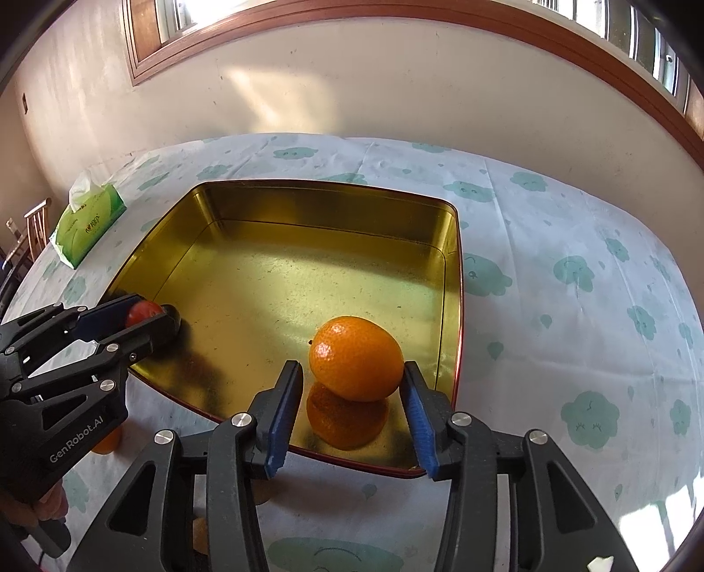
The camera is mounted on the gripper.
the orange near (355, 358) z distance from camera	101mm
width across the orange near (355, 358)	40mm
